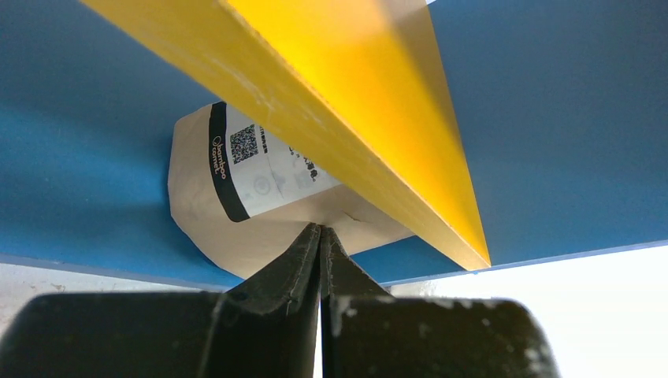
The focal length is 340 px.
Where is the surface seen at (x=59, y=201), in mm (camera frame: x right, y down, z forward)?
(-107, 3, 133)

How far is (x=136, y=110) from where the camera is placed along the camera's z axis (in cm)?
17.1

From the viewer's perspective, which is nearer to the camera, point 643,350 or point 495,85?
point 495,85

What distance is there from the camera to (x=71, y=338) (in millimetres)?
31

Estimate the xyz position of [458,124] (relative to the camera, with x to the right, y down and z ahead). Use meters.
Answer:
(0.078, -0.043, 0.209)

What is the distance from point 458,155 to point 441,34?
4.41 inches

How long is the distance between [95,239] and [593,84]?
247 mm

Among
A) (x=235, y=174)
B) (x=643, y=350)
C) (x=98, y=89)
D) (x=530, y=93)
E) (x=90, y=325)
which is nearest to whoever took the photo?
(x=90, y=325)

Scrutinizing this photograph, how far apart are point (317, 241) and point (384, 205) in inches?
1.55

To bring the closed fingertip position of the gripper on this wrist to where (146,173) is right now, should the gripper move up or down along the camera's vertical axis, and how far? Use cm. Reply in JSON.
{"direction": "up", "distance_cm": 2.7}

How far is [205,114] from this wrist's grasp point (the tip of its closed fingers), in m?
0.073

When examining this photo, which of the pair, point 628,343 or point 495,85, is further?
point 628,343

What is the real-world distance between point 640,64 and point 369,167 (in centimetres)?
18.1

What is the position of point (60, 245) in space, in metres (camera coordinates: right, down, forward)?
(-0.104, 0.020, 0.129)

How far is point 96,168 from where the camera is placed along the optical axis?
0.148 meters

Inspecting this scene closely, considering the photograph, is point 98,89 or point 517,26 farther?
point 517,26

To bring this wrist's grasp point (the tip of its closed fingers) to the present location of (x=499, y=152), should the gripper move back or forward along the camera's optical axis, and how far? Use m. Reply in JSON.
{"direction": "forward", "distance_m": 0.040}

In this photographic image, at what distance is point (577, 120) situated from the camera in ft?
0.565

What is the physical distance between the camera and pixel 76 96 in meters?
0.148

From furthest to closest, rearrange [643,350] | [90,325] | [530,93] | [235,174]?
[643,350]
[530,93]
[235,174]
[90,325]

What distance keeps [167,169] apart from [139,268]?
0.053 m

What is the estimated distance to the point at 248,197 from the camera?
13.7 cm

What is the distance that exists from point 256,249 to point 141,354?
0.133m

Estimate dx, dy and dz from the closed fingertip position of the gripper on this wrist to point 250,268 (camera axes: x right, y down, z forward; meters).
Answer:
(-0.037, 0.022, 0.027)

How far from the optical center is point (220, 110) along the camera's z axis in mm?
144

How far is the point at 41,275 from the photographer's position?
13.0 centimetres

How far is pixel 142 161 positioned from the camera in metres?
0.167
